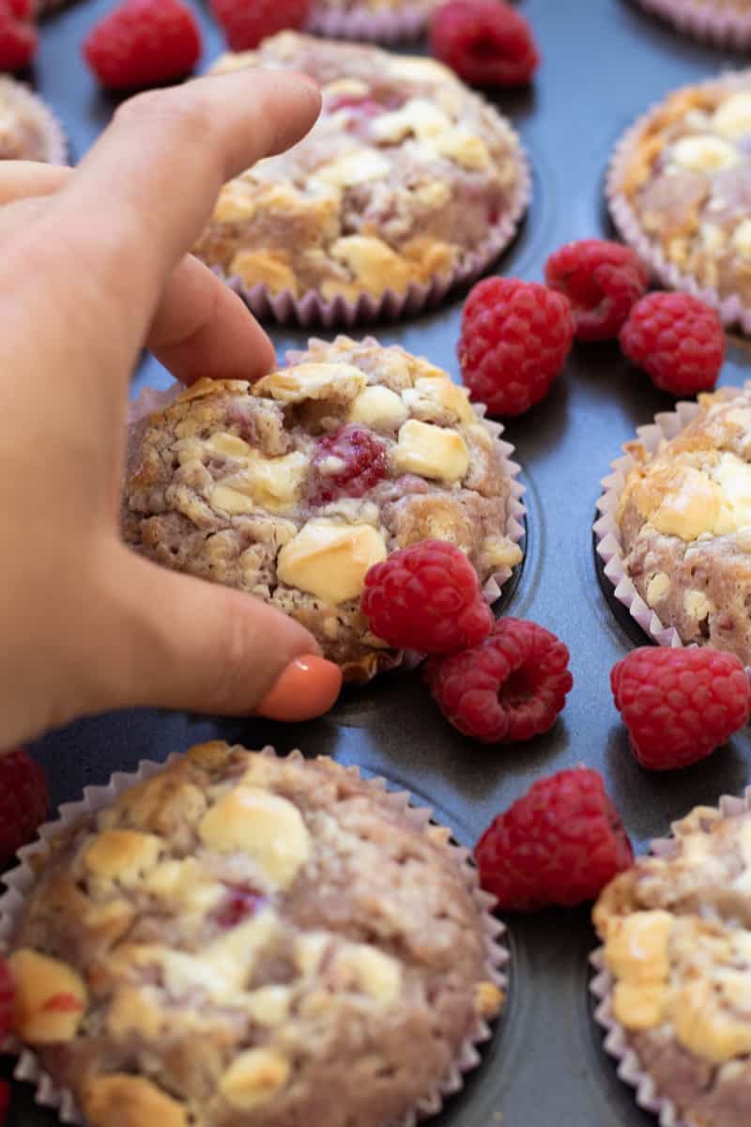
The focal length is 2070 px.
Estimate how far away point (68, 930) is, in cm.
30.7
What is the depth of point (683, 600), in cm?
36.0
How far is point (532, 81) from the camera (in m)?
0.500
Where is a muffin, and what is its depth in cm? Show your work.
Pixel: (319, 486)
Endpoints: (123, 492), (512, 479)
Span in the image = √((512 − 123)² + (492 − 479)²) = 389 px
Actual span ≈ 6.9 cm
Distance from the camera = focal length × actual span ÷ span in the image = 2070 × 6.9 ÷ 389 = 36.7 cm
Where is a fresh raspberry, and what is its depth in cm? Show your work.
Pixel: (554, 844)
Endpoints: (486, 889), (613, 805)
Span in the image = √((613 − 486)² + (889 − 805)²) = 152 px
Actual span ≈ 2.3 cm
Distance from the camera = focal length × actual span ÷ span in the image = 2070 × 2.3 ÷ 152 = 31.3 cm
